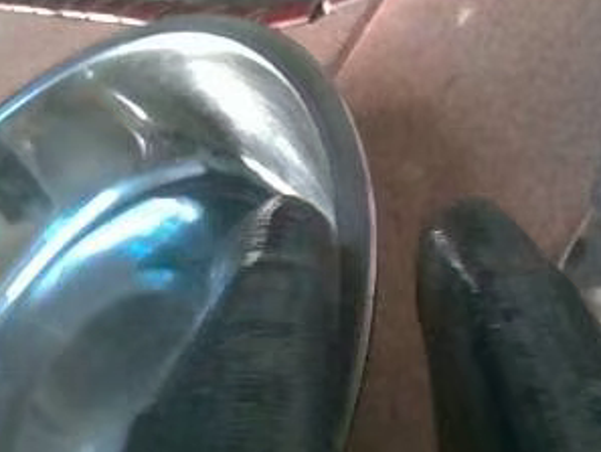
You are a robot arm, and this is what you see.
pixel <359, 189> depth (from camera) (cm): 11.1
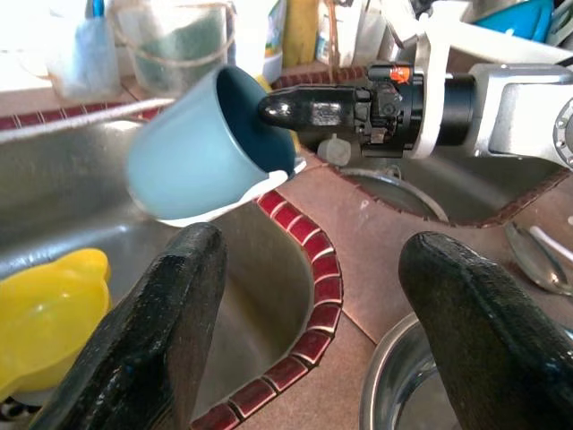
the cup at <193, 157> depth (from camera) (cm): 21.6
